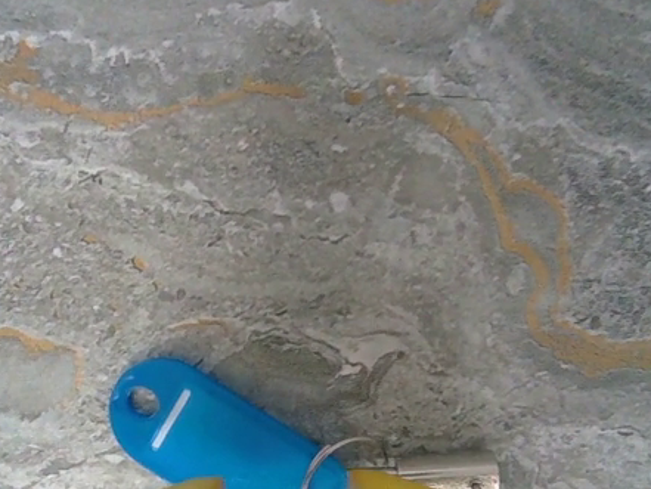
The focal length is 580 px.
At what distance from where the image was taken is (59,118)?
96 millimetres

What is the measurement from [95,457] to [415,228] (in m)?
0.074

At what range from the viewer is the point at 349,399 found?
0.103 metres

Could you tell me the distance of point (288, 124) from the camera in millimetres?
96

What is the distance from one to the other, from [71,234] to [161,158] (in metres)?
0.021

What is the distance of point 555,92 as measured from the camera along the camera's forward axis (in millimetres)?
96

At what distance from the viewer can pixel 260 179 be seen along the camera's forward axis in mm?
97

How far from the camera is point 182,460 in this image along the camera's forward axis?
100mm

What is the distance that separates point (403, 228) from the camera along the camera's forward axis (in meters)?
0.099

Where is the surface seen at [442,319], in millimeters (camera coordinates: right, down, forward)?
(20, 13, 101)

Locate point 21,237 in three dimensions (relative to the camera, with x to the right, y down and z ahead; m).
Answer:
(-0.054, -0.001, 0.099)

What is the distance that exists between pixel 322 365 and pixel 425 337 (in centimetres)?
1.9

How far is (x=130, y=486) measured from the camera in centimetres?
10.6

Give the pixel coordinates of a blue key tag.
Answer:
(205, 438)

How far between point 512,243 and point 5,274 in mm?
89
